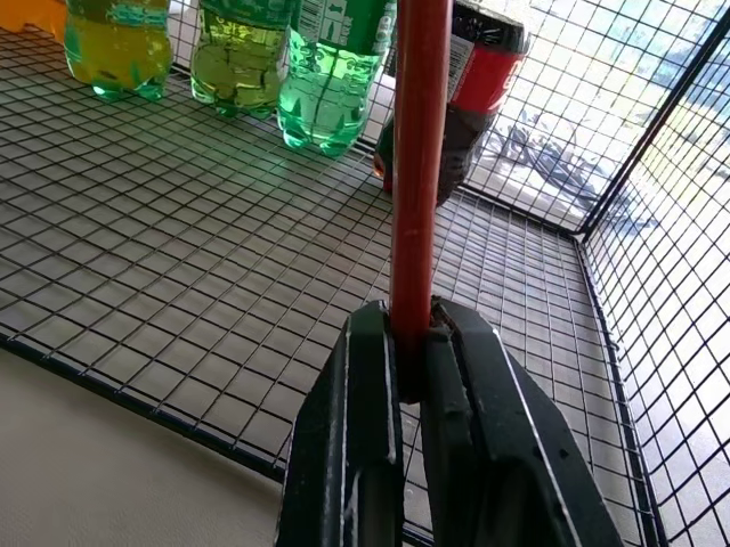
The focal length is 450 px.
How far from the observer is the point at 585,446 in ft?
0.57

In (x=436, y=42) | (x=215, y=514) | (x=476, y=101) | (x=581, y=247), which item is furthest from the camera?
(x=581, y=247)

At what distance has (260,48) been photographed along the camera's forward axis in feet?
0.94

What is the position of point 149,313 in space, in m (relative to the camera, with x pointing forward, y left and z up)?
(0.160, 0.075, -0.014)

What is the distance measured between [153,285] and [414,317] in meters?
0.13

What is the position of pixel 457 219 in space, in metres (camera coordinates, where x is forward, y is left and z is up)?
(0.298, -0.065, 0.037)

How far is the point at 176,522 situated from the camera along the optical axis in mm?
111

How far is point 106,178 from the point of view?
21.7 cm

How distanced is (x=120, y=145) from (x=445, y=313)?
9.11 inches

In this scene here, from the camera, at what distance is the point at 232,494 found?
0.12 meters

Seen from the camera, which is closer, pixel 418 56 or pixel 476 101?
pixel 418 56

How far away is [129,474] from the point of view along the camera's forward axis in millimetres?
117

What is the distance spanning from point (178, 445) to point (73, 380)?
38mm

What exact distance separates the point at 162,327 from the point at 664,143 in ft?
1.07

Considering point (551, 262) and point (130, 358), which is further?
point (551, 262)

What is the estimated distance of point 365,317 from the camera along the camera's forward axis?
0.08m

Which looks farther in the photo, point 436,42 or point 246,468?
point 246,468

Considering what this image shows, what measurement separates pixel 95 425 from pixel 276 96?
0.829 ft

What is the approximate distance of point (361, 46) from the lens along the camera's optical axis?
25.9cm

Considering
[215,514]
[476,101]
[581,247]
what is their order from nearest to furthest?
1. [215,514]
2. [476,101]
3. [581,247]

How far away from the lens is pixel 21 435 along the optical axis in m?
0.12

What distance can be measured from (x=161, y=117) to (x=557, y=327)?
0.873 ft

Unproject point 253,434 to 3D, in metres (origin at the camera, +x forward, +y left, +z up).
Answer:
(0.135, 0.032, -0.048)
